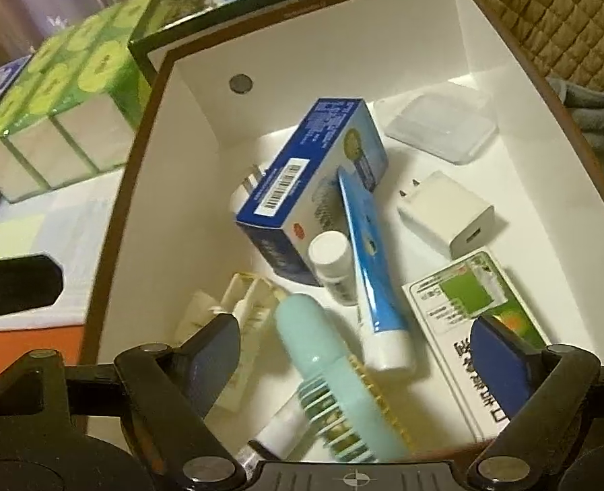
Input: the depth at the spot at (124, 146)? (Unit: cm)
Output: 51.1cm
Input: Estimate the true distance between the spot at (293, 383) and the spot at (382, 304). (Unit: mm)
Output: 77mm
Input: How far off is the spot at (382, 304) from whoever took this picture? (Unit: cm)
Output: 28.4cm
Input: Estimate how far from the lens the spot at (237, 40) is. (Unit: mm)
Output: 387mm
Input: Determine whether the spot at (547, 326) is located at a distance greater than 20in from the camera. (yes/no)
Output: No
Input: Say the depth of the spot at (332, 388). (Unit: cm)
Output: 22.8cm
